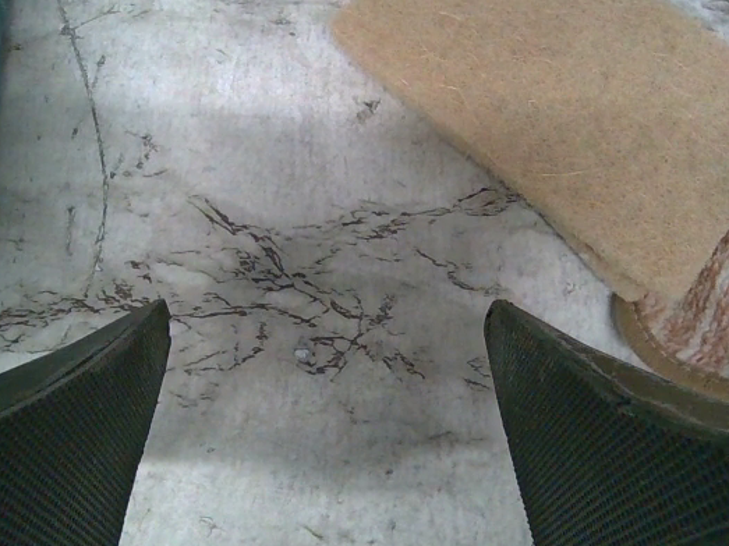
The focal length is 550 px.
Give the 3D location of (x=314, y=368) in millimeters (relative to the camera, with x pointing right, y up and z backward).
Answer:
(-16, -31, -179)

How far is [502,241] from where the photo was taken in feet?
0.653

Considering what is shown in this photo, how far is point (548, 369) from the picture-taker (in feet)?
0.358

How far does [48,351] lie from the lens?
0.553ft

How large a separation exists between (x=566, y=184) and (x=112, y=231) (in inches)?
6.00

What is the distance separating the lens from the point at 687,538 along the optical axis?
69mm

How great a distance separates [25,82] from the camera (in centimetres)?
18.9

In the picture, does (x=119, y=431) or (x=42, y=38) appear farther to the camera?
(x=42, y=38)

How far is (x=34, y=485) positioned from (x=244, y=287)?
0.342ft

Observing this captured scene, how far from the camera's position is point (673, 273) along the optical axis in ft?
0.582

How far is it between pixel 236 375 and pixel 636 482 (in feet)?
0.407

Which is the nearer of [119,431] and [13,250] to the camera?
[119,431]

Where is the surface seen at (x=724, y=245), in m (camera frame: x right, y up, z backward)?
(0.121, 0.009, -0.189)

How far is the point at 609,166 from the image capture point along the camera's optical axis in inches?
7.31

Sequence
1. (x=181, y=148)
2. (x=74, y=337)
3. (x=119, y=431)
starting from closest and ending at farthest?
(x=119, y=431) → (x=74, y=337) → (x=181, y=148)

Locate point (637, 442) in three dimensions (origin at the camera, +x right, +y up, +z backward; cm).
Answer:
(3.8, -2.4, -7.8)

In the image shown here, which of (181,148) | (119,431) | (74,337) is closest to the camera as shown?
(119,431)

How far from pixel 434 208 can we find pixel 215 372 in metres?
0.095

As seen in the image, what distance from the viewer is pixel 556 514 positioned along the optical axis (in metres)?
0.107

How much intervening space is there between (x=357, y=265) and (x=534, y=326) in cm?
7.7

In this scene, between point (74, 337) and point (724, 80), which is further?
point (724, 80)

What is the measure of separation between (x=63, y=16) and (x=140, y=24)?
2.9 centimetres

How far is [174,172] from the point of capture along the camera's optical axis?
0.188 metres
